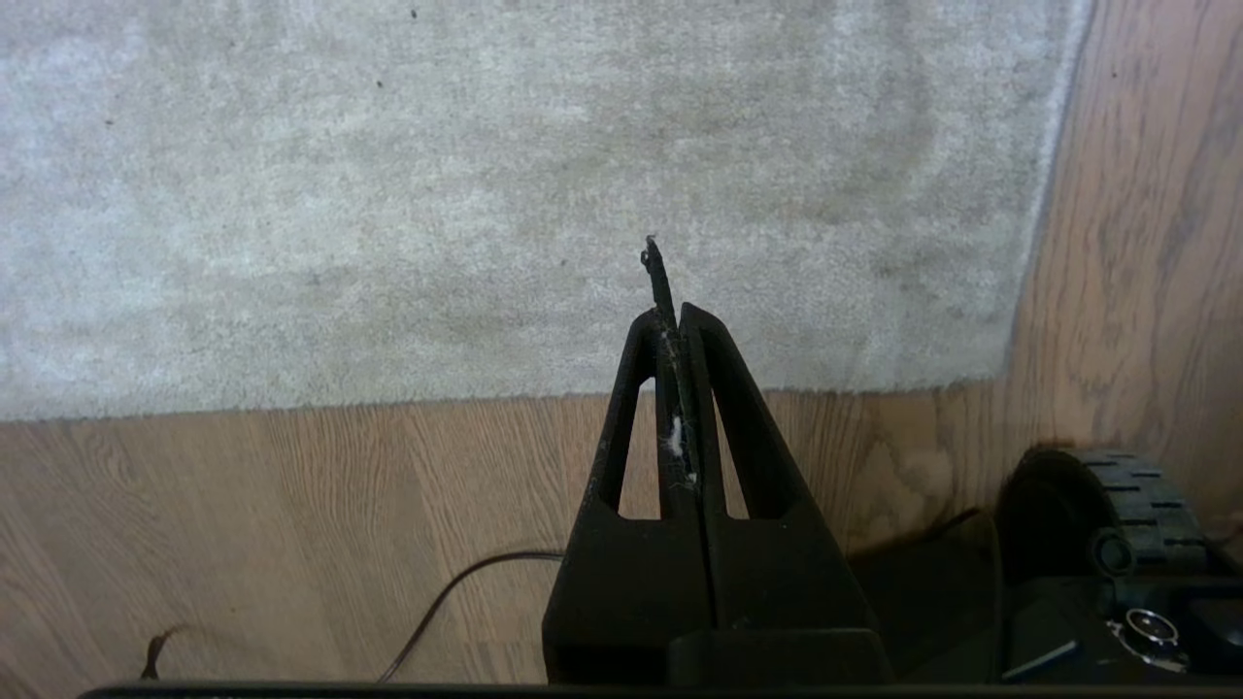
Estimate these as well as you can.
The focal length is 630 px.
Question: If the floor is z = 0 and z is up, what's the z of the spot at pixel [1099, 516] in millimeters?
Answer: 98 mm

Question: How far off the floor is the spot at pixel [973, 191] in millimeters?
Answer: 19 mm

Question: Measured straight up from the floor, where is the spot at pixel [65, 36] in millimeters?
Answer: 15 mm

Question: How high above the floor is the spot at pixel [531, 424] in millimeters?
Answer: 0 mm

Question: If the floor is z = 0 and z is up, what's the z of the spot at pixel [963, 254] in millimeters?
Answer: 20 mm

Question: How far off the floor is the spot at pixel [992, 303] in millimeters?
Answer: 17 mm

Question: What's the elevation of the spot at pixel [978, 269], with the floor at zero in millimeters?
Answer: 19 mm

